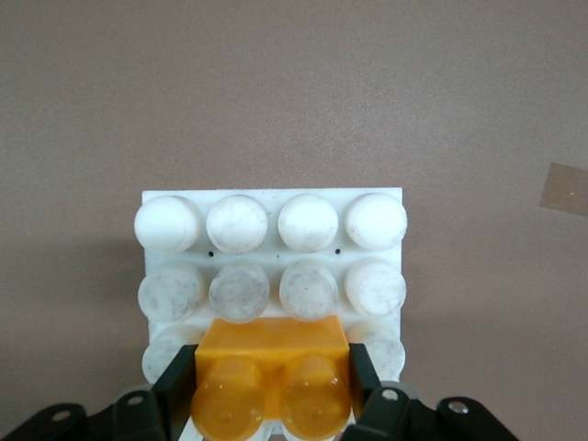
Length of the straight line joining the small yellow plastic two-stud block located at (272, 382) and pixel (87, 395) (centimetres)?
Roughly 11 cm in a straight line.
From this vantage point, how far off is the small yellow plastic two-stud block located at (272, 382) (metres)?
I'd estimate 0.14 m.
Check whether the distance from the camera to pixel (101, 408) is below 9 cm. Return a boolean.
false
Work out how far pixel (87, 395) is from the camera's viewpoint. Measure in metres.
It's about 0.19 m away.
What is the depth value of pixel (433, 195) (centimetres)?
About 18 cm.
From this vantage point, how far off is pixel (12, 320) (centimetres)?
It's roughly 18 cm from the lens.
